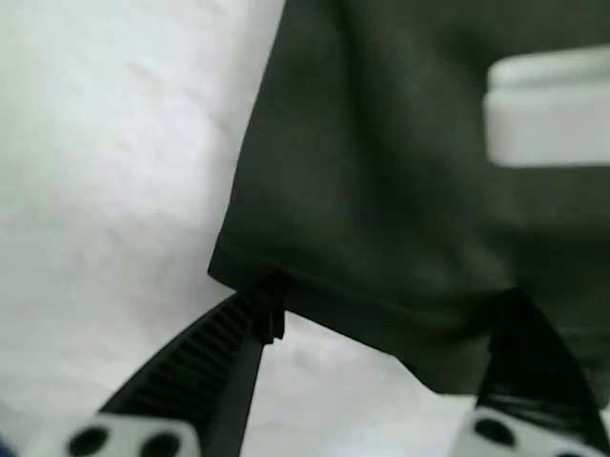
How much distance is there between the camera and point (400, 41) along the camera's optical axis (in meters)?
0.101

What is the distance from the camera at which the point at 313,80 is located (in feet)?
0.360

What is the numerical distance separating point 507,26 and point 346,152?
1.86 inches

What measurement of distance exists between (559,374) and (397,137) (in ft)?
0.211

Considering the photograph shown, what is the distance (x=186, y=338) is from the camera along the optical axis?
101mm

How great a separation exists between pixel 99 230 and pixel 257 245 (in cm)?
4.9

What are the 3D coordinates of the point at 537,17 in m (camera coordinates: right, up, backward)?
(0.053, 0.049, -0.099)

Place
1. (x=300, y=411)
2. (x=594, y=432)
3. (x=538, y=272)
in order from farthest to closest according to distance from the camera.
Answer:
(x=300, y=411) → (x=538, y=272) → (x=594, y=432)

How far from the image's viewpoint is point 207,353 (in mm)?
97

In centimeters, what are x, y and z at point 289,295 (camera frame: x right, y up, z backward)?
(-0.5, -2.1, -13.6)

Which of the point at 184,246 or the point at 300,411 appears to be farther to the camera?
the point at 300,411

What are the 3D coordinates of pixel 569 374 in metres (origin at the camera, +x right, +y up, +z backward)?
(0.054, -0.030, -0.088)

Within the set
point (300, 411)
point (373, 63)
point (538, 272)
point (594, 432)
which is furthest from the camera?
point (300, 411)

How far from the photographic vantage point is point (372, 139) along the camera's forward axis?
114mm

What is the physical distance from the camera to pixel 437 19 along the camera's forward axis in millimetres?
99

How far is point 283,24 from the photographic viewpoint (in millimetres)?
106

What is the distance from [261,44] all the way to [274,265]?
62 mm

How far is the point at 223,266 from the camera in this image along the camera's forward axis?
13.6cm

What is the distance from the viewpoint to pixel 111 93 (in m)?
0.115

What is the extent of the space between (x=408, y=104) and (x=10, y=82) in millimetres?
104

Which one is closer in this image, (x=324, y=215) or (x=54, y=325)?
(x=324, y=215)

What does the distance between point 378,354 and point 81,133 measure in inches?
4.67

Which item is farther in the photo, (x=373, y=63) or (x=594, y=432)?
(x=373, y=63)
